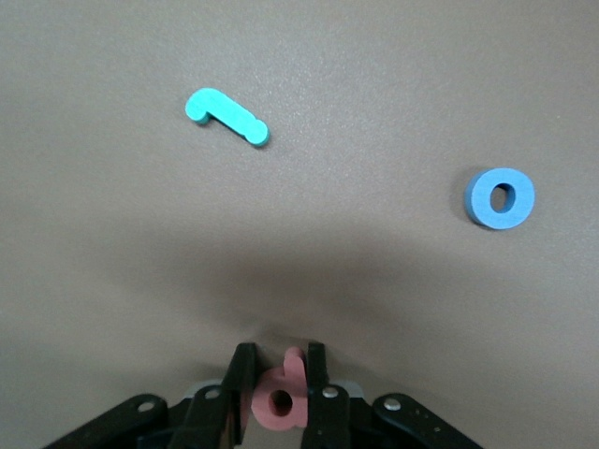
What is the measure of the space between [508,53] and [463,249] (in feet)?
0.262

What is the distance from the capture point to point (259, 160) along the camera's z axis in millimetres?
148

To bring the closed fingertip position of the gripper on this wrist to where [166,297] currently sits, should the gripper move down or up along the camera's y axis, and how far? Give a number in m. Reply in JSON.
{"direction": "up", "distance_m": 0.033}

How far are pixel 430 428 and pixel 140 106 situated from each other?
0.501 feet

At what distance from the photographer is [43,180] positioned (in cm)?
14.9

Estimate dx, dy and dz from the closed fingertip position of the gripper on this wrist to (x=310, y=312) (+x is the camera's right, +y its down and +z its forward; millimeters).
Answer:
(14, -26, -10)

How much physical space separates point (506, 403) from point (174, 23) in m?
0.211

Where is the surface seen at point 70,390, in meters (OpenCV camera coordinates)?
(-0.102, 0.071, 0.158)

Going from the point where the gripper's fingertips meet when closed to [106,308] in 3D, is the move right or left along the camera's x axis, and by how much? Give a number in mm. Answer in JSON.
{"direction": "left", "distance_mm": 74}

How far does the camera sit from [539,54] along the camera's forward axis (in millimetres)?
143

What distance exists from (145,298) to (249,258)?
0.048 meters

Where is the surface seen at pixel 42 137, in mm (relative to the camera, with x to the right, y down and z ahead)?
(-107, -38, 148)

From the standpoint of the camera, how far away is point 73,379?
0.157 meters

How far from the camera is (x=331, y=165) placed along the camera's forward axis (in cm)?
14.8

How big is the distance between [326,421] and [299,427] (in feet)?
0.185

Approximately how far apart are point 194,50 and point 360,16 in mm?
67

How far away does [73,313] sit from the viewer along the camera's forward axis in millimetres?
155

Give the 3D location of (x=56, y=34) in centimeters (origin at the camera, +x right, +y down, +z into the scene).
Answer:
(-9.8, -7.8, 14.4)

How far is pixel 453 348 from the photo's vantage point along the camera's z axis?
0.508 feet

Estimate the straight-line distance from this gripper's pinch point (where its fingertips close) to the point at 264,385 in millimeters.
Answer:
19

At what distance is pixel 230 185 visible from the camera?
0.149m

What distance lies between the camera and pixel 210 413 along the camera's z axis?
10.4 cm
